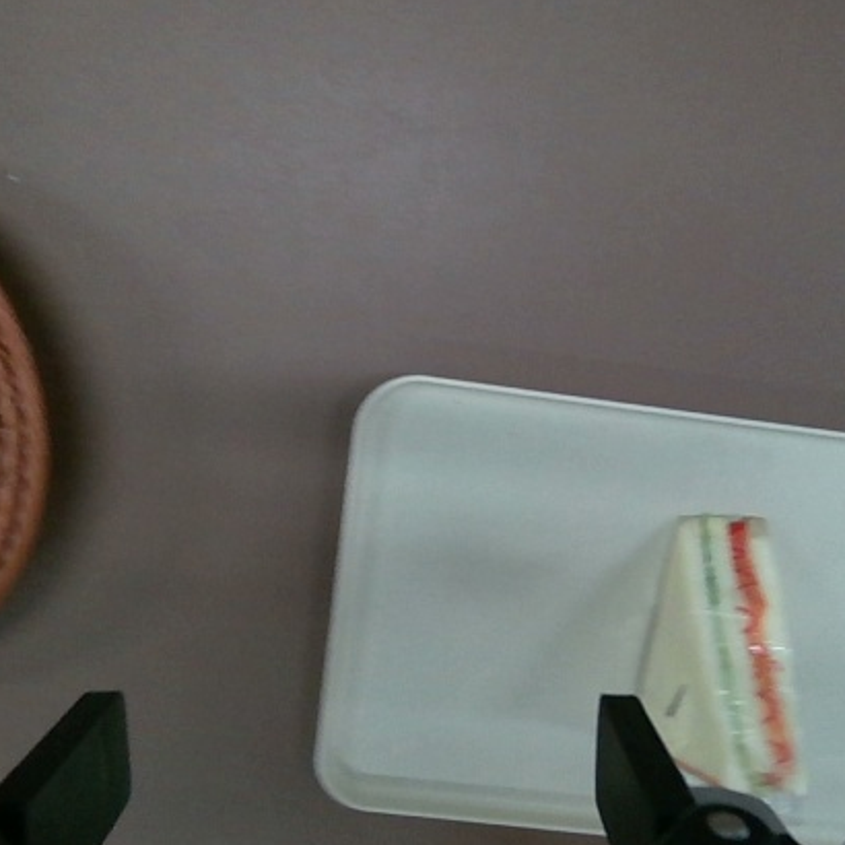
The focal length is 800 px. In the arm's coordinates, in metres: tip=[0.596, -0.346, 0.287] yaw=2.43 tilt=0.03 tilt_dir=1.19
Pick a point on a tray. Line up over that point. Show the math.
Tray: pixel (485, 604)
Going straight down, the gripper lands at: (397, 444)
Error right in the picture: about 0.049 m
Error up in the picture: about -0.095 m
Picture right, in the arm's axes = (cos(yaw), sin(yaw)) = (cos(2.43), sin(2.43)) = (-0.757, 0.653)
Picture up, in the arm's axes = (-sin(yaw), cos(yaw)) = (-0.653, -0.757)
Move = error right * picture right + error up * picture up = 0.049 * (-0.757, 0.653) + (-0.095) * (-0.653, -0.757) = (0.025, 0.104) m
New position = tip + move = (0.596, -0.346) + (0.025, 0.104) = (0.621, -0.242) m
Distance to move = sqrt(0.025^2 + 0.104^2) = 0.107 m
Lined up before the move (within 0.02 m)? 0.107 >= 0.02, so no
